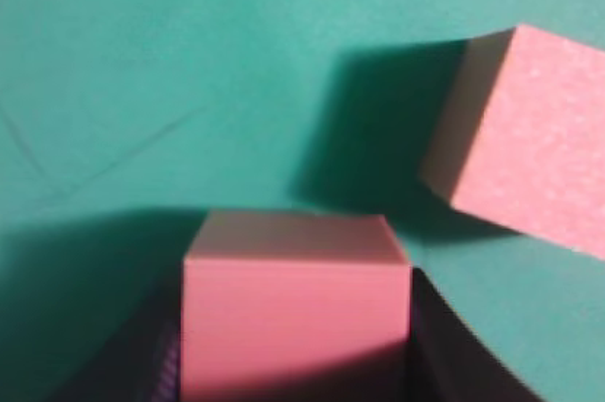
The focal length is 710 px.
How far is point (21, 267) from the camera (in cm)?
14.0
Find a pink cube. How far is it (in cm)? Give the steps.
Pixel: (556, 146)
Edges: (524, 232), (591, 48)
Apparent span = sqrt((591 - 524)**2 + (232 - 48)**2) = 196 px
True span ~ 3.0 cm
Depth = focal length * true span / apparent span = 710 * 3.0 / 196 = 10.9 cm
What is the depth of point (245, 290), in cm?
9.5
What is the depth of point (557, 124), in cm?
10.9
